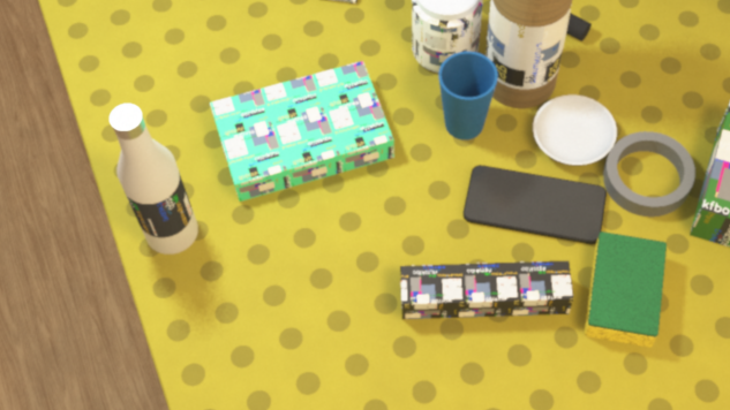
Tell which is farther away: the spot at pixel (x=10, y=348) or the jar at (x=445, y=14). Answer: the spot at pixel (x=10, y=348)
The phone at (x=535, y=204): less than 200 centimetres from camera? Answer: yes
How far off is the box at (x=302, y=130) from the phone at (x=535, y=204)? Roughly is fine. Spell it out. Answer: twenty-eight centimetres
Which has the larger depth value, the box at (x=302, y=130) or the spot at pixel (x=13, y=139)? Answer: the spot at pixel (x=13, y=139)
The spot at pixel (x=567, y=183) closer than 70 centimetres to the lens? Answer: no
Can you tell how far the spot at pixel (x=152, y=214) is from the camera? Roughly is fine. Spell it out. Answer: one hundred eighteen centimetres
